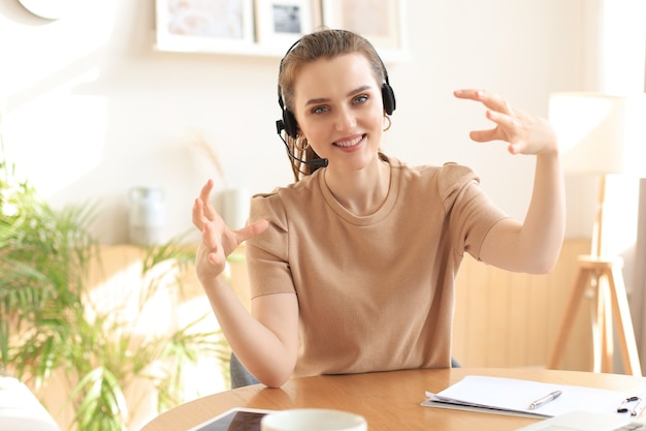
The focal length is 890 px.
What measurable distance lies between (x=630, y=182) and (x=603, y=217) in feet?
1.76

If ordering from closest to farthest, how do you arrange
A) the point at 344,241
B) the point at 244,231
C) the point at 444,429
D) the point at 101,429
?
the point at 444,429, the point at 244,231, the point at 344,241, the point at 101,429

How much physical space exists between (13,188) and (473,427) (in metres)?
2.33

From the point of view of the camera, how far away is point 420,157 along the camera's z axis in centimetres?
404

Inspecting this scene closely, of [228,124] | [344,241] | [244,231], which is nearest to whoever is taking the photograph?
[244,231]

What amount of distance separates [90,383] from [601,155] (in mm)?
2091

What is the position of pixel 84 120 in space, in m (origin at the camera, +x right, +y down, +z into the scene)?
(-0.93, -0.37, 3.46)

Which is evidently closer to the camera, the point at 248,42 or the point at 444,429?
the point at 444,429

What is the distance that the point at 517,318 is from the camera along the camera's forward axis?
163 inches

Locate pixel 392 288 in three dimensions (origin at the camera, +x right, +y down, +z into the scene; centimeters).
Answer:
(15, 15, 187)

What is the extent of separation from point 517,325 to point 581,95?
1.20 m

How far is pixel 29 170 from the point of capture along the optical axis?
133 inches

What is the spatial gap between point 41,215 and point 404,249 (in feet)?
5.93

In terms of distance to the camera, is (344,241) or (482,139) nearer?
(482,139)

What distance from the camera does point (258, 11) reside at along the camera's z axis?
3.64m

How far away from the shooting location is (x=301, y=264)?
1881mm

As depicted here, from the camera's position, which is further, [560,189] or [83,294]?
[83,294]

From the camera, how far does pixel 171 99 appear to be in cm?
359

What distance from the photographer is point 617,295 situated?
3590 mm

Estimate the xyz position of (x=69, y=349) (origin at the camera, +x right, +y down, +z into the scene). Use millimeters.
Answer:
(-889, 471, 3127)

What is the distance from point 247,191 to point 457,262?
1.84 meters

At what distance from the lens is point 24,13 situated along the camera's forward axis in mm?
3352

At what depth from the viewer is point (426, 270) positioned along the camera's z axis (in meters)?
1.89
